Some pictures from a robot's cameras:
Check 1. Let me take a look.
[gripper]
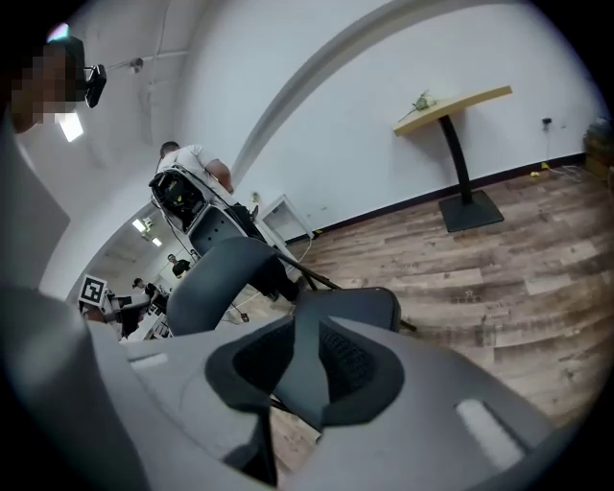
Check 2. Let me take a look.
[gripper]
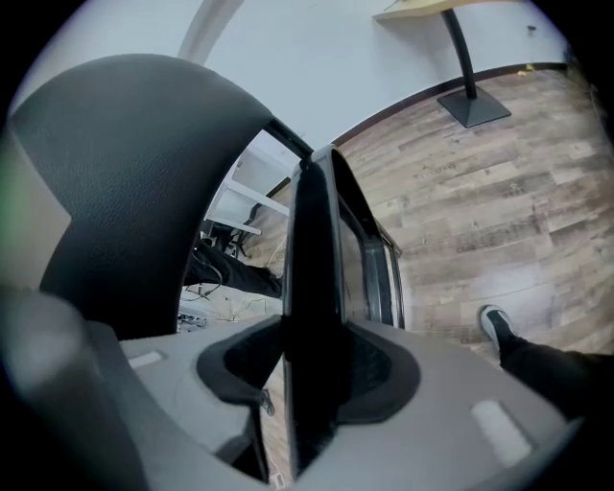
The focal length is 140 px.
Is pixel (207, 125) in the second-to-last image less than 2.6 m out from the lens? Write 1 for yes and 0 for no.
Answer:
1
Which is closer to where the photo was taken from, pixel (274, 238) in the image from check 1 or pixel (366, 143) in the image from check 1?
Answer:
Pixel (366, 143) in the image from check 1 is closer.
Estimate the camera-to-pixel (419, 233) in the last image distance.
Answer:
Close to 0.6 m.
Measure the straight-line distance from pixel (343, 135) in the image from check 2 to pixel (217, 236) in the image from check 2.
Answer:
Roughly 2.0 m.
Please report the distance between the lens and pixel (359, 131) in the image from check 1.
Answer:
It's roughly 1.0 m from the lens.
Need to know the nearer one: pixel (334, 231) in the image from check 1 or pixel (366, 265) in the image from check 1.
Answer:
I'd say pixel (366, 265) in the image from check 1.
